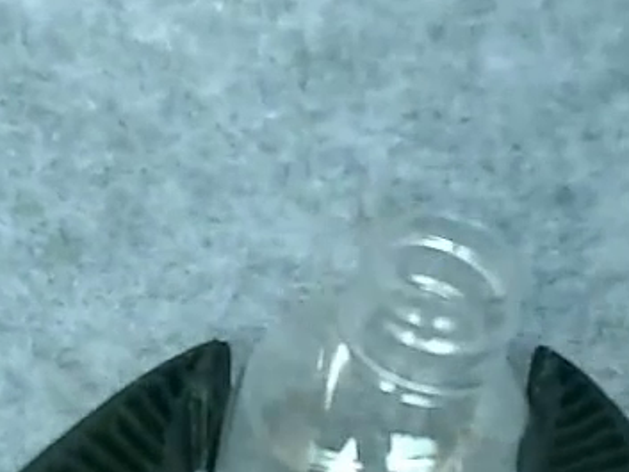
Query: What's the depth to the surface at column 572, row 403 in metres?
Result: 0.110 meters
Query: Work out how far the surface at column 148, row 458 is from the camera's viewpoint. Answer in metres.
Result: 0.099 meters
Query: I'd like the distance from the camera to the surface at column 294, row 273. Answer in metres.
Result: 0.118 meters
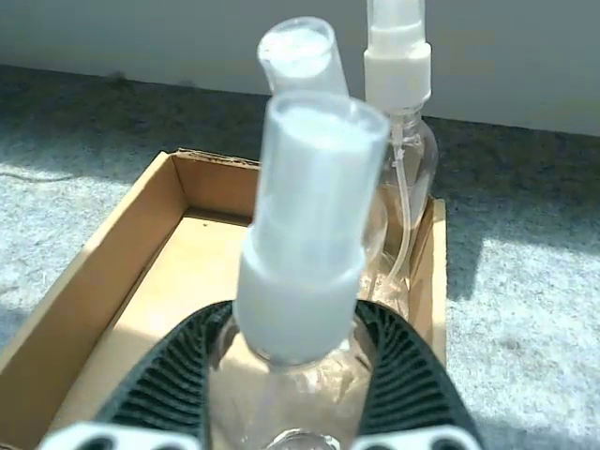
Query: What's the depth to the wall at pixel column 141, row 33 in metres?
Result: 0.337 meters
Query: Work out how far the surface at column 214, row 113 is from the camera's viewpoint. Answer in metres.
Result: 0.334 meters
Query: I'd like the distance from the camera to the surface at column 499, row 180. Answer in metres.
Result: 0.286 meters
